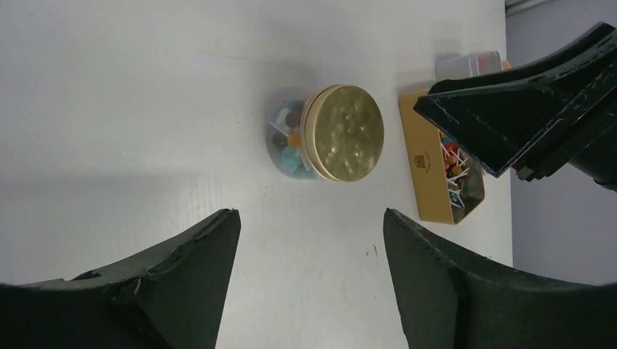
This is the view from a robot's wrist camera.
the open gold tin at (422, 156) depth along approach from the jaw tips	22 centimetres
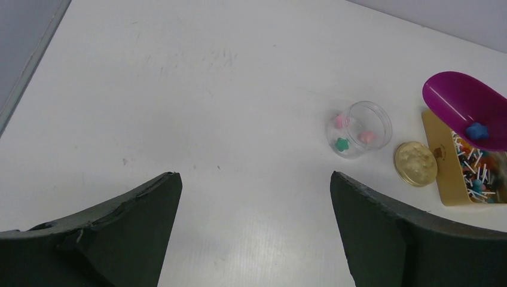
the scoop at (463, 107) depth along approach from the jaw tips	17 centimetres
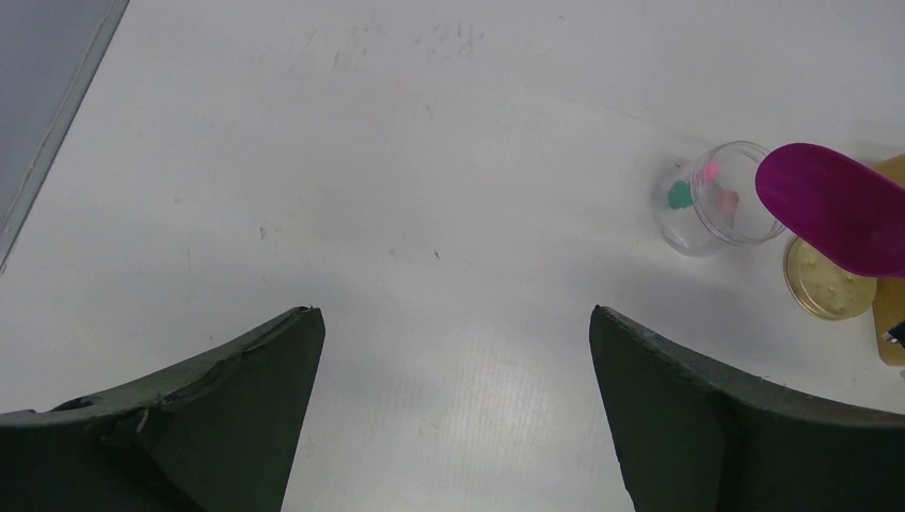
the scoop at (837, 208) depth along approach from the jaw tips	13 centimetres
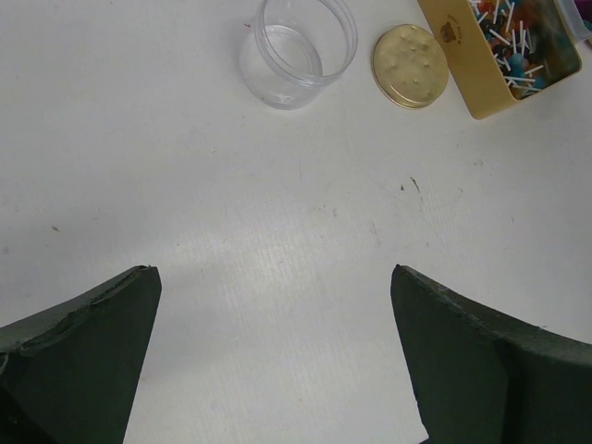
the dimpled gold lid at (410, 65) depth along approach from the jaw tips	29 centimetres
